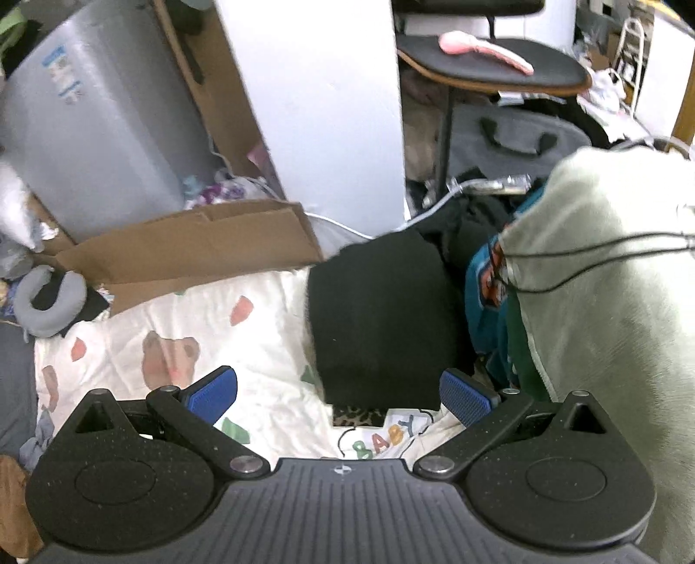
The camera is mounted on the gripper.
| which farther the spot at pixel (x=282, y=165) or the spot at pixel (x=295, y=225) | the spot at pixel (x=295, y=225) |
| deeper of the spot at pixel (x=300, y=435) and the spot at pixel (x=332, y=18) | the spot at pixel (x=300, y=435) |
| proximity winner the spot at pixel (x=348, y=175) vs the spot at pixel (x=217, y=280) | the spot at pixel (x=348, y=175) |
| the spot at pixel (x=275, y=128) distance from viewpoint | 496 mm |
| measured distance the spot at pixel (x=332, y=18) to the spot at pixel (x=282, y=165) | 292 mm |
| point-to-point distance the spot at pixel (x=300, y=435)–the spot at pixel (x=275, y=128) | 573 mm |
